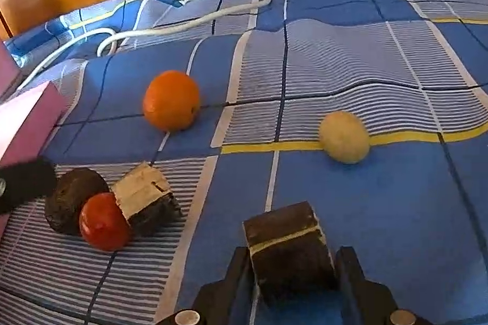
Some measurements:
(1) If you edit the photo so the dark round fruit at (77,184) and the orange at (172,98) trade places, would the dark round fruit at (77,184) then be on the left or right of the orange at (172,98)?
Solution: right
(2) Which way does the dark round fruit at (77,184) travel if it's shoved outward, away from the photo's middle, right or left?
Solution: left
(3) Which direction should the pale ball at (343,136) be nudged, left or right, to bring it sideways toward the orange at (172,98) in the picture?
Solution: left
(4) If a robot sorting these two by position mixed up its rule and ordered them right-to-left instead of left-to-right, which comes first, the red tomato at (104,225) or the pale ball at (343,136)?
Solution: the pale ball
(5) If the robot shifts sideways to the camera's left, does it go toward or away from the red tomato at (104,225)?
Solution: toward
